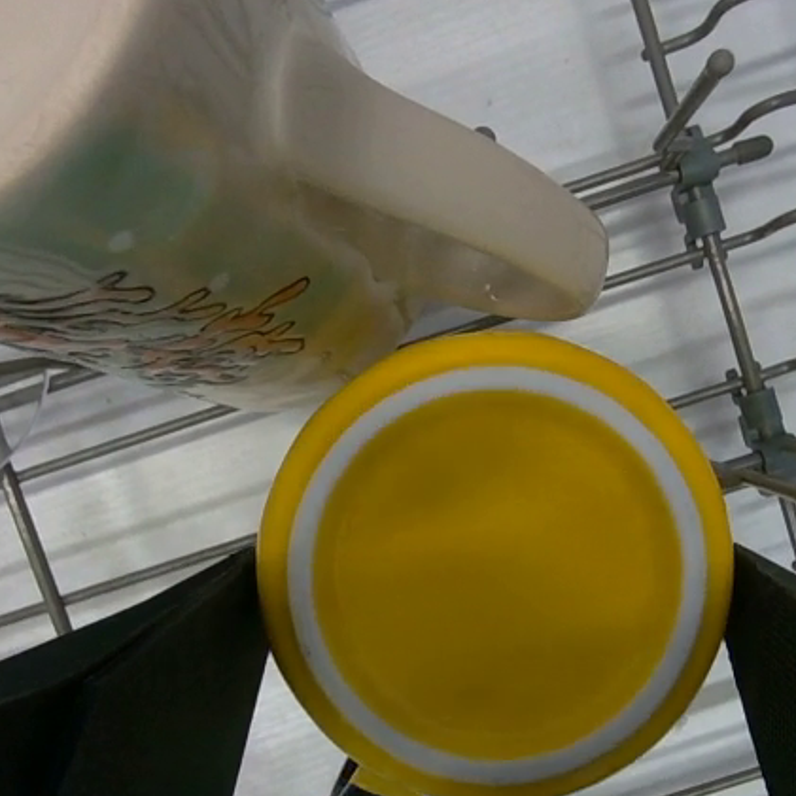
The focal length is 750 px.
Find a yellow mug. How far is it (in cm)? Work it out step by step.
Location: (494, 547)
Edges: (269, 631), (723, 506)
Span in pixels = √((723 - 269)² + (631 - 506)²) = 471 px
Actual span ≈ 7.8 cm
Distance from the camera = focal length × actual span / span in pixels = 750 × 7.8 / 471 = 12.4 cm
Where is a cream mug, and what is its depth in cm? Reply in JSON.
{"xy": [154, 186], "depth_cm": 8.1}
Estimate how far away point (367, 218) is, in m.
0.12
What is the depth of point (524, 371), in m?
0.12
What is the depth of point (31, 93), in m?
0.07
